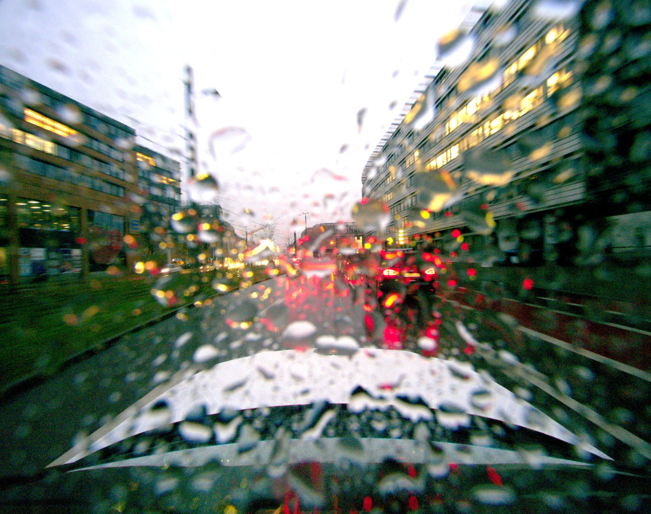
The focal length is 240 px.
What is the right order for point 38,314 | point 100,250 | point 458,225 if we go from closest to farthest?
point 38,314 → point 458,225 → point 100,250

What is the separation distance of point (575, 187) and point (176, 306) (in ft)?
78.7

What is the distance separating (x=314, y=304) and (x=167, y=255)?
202 ft

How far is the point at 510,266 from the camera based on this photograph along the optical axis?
800 inches

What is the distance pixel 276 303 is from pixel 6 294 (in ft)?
57.3

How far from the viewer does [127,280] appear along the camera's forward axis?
23.2m

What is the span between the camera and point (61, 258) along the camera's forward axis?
33.9 meters

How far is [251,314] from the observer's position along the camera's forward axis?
21.7 feet

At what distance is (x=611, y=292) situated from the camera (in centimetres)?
851

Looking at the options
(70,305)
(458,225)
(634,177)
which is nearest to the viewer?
(70,305)

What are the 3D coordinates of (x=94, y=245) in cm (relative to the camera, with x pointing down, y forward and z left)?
(-153, 3831, 3708)

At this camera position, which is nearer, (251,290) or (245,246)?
(251,290)

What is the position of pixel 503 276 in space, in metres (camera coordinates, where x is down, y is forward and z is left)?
(1.26, 15.13, -10.74)

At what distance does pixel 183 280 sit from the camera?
2219cm

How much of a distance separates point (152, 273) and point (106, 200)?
26674 millimetres

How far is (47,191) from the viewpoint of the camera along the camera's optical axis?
3234cm

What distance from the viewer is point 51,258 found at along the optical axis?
32.7 meters

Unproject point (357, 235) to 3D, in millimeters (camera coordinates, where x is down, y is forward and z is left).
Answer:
(-6412, 79145, -8931)

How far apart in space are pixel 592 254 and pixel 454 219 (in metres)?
11.9

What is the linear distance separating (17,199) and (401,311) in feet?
151

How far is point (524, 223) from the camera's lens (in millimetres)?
23457

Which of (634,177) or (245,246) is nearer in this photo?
(634,177)
